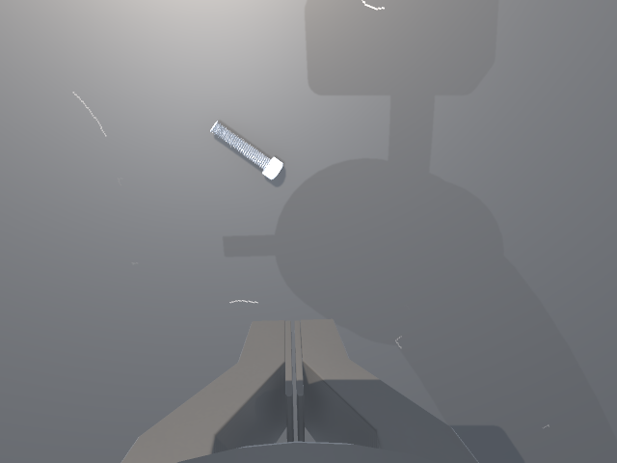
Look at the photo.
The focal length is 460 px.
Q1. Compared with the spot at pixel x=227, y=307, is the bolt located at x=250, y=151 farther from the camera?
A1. no

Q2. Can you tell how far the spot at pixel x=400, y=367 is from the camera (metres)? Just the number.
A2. 0.260

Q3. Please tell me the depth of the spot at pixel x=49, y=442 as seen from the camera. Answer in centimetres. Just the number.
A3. 26.7

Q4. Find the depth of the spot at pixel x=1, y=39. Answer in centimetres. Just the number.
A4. 18.6

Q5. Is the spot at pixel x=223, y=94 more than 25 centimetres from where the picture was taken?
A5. no

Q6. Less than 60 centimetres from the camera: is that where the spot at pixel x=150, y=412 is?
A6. yes

